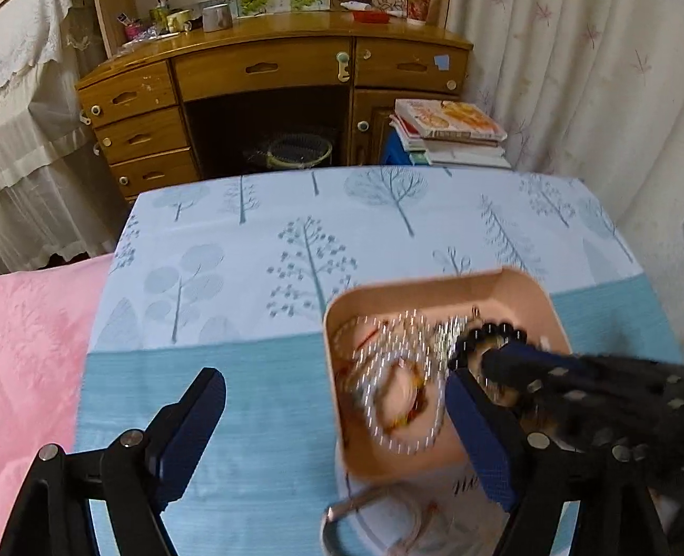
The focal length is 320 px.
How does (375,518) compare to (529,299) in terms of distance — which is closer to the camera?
(375,518)

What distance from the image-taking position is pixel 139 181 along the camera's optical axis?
93.8 centimetres

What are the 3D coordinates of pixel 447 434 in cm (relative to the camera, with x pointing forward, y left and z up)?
(20.1, -7.6, -11.0)

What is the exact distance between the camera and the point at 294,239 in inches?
12.05

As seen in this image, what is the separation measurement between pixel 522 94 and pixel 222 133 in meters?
1.00

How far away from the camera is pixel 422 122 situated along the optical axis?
0.66 metres

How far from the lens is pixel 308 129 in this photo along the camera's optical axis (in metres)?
1.20

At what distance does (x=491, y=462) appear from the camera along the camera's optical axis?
7.2cm

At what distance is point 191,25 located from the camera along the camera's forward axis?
80.2 cm

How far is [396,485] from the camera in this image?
182mm

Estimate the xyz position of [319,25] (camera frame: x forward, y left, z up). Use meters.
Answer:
(0.721, 0.058, 0.729)

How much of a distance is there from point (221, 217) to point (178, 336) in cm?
13.8

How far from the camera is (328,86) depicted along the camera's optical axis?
2.617 ft

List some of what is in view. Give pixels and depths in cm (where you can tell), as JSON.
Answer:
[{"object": "wooden desk", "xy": [270, 73], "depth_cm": 74.3}, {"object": "curtain", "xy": [597, 62]}, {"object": "round printed plate", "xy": [444, 536], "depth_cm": 16.0}, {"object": "tablecloth", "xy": [281, 257], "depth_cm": 29.4}, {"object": "bangle", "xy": [365, 536]}]

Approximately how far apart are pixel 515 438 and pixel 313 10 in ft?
4.64

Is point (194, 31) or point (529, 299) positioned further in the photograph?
point (194, 31)

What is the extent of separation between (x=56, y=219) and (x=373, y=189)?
3.963 ft
